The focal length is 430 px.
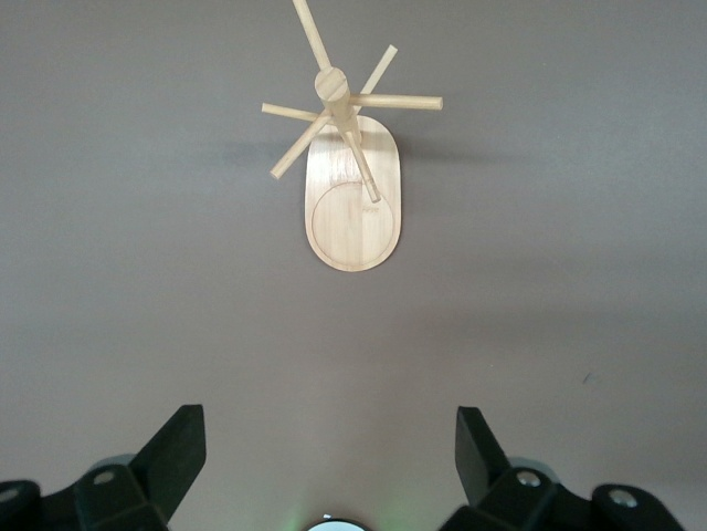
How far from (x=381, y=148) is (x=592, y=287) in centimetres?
36.8

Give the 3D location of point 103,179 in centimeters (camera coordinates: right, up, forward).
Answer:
(-37.9, 13.5, 63.4)

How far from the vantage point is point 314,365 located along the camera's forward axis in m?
0.67

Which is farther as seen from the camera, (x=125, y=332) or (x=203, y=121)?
(x=125, y=332)

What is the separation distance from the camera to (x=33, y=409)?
699mm

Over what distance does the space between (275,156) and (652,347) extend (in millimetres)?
626

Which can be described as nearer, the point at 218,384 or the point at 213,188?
the point at 213,188

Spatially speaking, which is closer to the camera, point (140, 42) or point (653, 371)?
point (140, 42)

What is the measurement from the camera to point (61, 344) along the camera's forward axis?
0.68 meters

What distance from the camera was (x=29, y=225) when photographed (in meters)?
0.65

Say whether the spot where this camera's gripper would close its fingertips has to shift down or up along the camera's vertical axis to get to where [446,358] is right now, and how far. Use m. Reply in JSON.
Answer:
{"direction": "down", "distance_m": 0.073}

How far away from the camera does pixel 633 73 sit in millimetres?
577

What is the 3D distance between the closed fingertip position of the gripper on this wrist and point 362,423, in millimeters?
542

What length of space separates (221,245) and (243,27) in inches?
12.13

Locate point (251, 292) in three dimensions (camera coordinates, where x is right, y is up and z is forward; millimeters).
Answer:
(-161, -34, 651)

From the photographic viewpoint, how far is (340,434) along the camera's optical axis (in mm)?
680

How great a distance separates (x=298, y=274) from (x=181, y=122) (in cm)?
27.8

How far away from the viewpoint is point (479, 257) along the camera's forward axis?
2.054 feet

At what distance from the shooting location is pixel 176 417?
137 mm

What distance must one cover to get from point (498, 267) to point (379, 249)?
0.18m

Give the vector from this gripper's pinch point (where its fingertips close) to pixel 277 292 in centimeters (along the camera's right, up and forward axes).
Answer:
(-10.9, 2.8, 48.5)

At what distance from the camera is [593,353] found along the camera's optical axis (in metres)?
0.64

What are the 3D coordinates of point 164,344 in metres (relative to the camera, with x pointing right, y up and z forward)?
(-0.304, -0.117, 0.671)

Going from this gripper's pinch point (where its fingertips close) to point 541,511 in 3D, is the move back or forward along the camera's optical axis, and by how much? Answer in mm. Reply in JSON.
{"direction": "back", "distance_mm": 70}

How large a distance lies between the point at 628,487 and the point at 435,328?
0.55 meters
